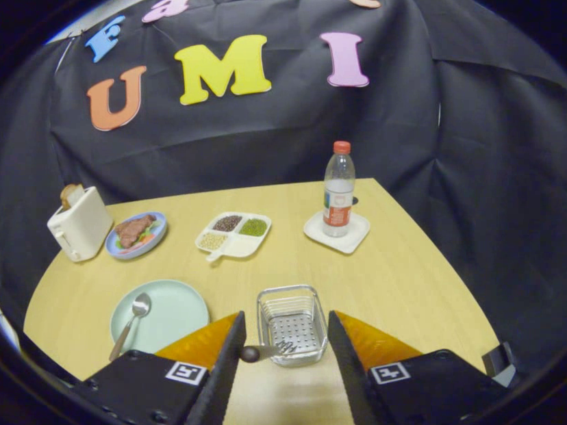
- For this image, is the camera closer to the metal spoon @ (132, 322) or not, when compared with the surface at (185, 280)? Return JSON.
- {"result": true}
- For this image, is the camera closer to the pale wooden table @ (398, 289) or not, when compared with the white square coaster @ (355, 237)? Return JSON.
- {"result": true}
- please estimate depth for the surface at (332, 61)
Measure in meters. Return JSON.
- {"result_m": 0.63}
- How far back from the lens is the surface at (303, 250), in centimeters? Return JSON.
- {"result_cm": 45}
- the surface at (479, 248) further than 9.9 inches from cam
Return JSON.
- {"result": true}
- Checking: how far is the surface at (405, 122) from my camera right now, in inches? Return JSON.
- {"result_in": 29}
